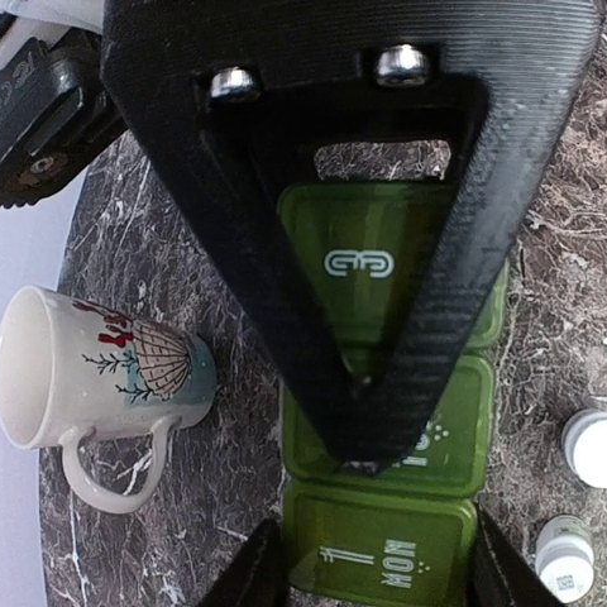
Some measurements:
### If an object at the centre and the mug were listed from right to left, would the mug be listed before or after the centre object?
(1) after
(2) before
1

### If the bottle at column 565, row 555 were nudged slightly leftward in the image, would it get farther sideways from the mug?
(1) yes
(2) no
2

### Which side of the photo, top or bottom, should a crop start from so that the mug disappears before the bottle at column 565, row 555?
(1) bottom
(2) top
2

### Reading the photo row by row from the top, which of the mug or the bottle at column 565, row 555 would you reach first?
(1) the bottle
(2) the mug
2

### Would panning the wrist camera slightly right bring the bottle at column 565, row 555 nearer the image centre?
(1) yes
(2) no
1

